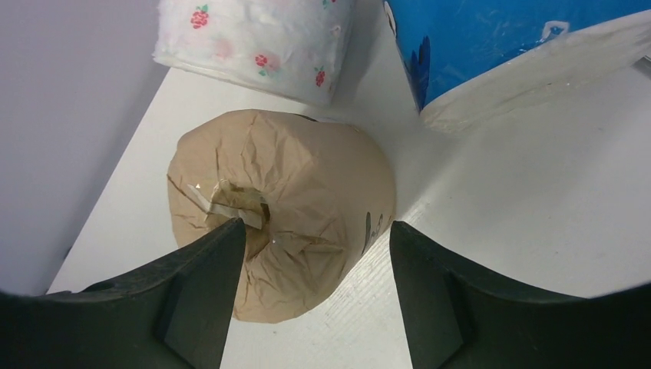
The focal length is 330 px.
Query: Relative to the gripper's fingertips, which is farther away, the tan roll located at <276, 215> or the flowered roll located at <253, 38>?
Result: flowered roll
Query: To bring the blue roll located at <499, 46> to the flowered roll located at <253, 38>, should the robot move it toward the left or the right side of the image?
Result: left
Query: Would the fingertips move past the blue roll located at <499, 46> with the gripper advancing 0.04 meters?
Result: yes
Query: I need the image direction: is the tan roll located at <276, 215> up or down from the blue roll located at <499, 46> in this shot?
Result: down
